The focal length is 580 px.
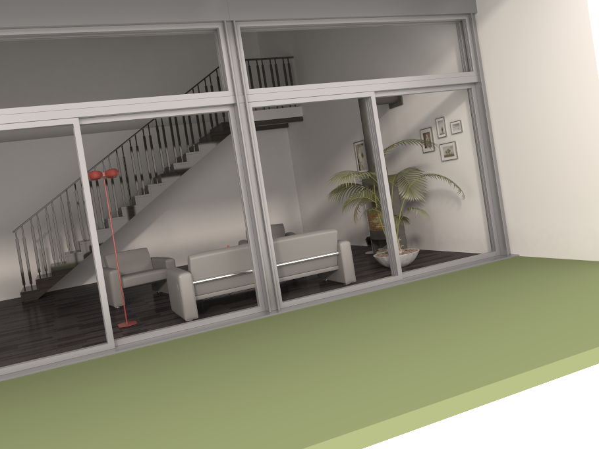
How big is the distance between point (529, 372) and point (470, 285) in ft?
8.60

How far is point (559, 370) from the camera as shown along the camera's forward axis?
3.49m

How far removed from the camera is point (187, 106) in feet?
19.1

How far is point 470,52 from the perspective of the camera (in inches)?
282

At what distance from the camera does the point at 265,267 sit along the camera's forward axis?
20.1 feet

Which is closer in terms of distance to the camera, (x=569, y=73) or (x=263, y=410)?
(x=263, y=410)

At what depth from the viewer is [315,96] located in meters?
6.37

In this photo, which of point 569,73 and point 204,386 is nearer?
point 204,386

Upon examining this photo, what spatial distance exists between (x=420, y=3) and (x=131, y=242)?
7.84 metres

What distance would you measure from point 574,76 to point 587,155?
83cm

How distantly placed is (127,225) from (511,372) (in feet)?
32.7

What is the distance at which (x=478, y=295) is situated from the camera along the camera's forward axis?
5487mm

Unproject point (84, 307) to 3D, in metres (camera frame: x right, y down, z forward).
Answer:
(-3.14, 1.22, 8.64)

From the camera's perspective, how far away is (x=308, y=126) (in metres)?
12.4

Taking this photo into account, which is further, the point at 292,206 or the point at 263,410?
the point at 292,206

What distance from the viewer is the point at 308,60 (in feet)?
38.7

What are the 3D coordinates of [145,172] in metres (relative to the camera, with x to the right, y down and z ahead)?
(-3.24, -1.09, 12.25)

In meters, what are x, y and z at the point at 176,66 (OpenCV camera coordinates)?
(-2.88, -3.68, 13.49)

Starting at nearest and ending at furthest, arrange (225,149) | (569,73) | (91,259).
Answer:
(569,73) < (91,259) < (225,149)

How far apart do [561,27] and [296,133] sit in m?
7.51

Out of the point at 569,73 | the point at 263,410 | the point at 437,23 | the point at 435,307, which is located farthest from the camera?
the point at 437,23

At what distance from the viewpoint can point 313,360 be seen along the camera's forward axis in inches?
168

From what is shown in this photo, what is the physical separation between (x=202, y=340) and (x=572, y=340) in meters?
3.13
